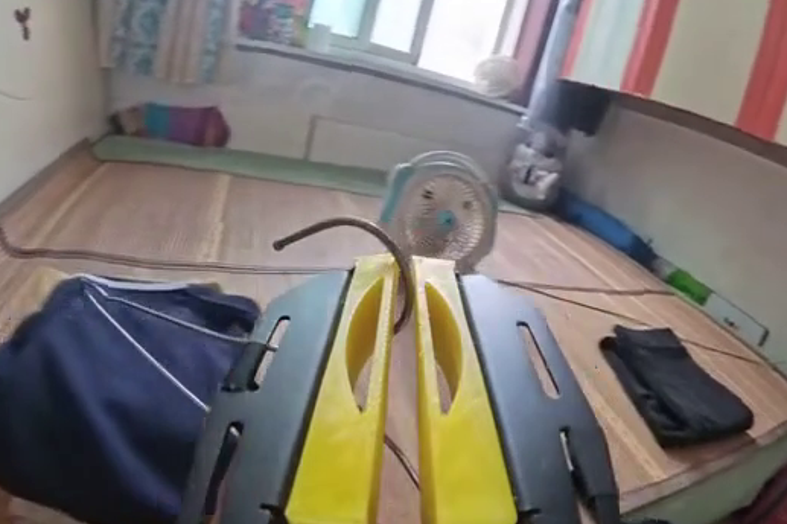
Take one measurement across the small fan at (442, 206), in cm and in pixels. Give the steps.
Actual size ≈ 32.5 cm
Endpoints: (387, 189), (494, 223)
Size in the image = √((494 - 387)² + (223 - 189)²) = 112 px
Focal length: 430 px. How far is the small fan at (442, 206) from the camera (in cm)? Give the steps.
Distance from the camera = focal length × actual size / size in the image = 430 × 32.5 / 112 = 124.8 cm
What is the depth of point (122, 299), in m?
0.499
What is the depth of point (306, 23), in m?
1.907
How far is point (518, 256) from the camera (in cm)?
163.2
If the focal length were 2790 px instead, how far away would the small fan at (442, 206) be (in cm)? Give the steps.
Distance from the camera = focal length × actual size / size in the image = 2790 × 32.5 / 112 = 809.6 cm
